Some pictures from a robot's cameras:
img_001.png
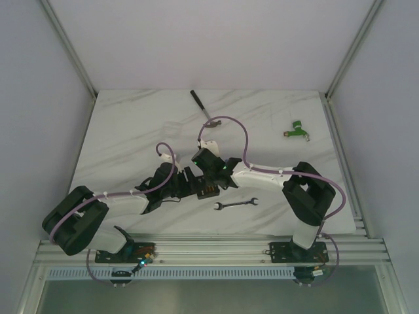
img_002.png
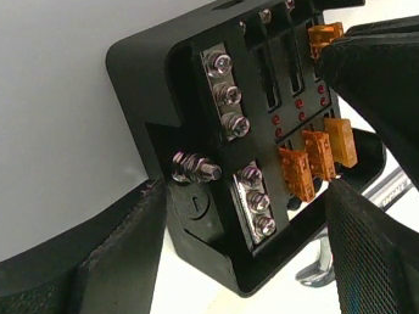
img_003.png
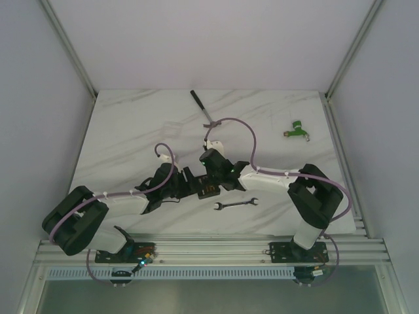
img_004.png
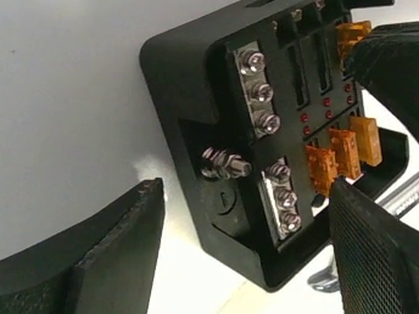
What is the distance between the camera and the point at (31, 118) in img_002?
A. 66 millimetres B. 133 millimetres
B
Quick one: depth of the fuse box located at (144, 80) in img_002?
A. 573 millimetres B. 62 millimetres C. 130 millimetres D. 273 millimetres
C
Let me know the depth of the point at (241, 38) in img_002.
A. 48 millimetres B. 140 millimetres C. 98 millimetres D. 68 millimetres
B
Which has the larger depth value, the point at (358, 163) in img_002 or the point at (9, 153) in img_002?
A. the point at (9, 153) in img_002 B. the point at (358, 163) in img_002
B
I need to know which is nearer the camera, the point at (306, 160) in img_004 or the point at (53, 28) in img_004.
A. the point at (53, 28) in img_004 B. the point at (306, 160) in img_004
A
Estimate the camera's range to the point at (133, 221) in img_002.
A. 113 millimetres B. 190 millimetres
A
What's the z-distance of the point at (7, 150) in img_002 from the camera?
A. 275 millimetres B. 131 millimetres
B
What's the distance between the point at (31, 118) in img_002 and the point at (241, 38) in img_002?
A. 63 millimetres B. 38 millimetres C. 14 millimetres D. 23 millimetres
A
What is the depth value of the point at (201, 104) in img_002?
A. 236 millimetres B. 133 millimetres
B
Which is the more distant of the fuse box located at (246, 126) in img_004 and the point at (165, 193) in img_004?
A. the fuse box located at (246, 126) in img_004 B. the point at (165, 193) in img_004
B
